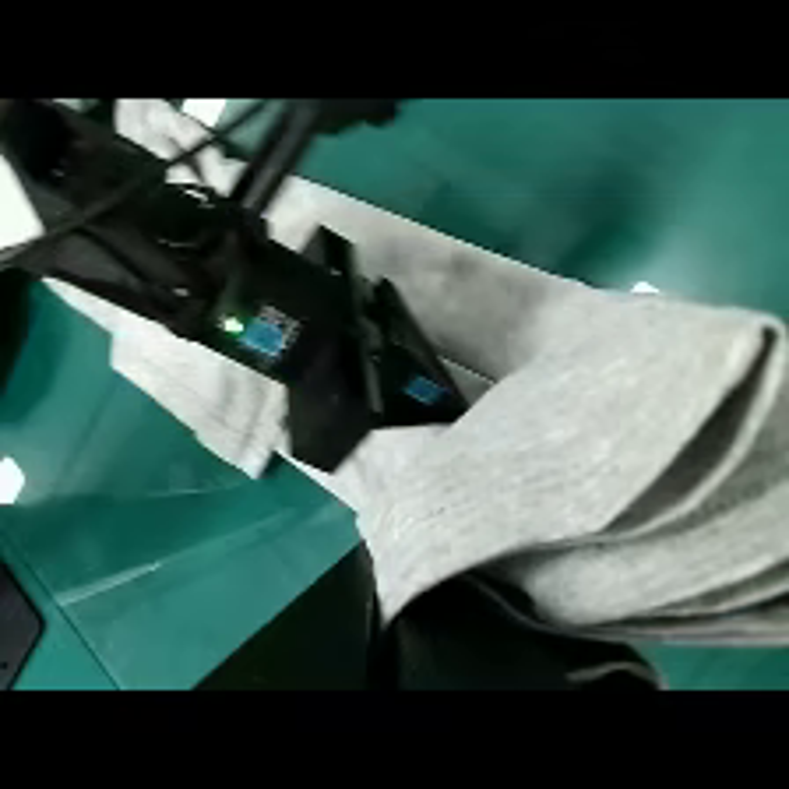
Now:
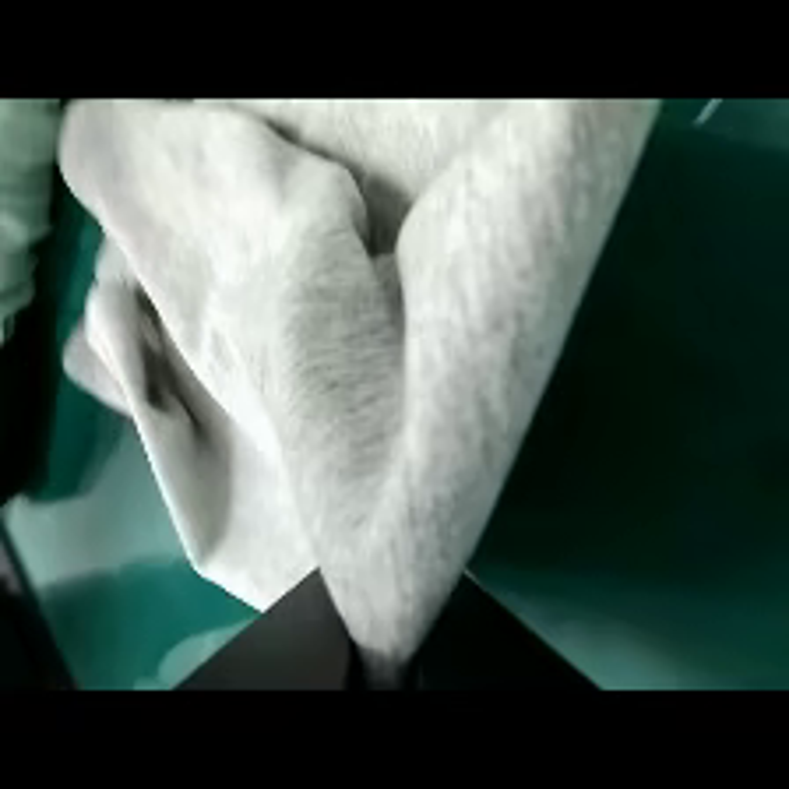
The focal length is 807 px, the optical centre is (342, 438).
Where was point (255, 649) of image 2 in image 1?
on the gripper
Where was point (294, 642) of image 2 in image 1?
on the gripper
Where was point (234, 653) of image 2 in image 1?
on the gripper
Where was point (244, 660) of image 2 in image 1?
on the gripper
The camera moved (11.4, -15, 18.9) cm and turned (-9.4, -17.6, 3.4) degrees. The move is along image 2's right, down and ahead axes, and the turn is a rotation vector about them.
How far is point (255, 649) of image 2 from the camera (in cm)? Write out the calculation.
Match in image 1: it moves with the camera, so can't triangulate
Estimated depth: about 11.5 cm
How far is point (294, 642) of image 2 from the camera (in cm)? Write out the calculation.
Match in image 1: it moves with the camera, so can't triangulate
Estimated depth: about 11.7 cm
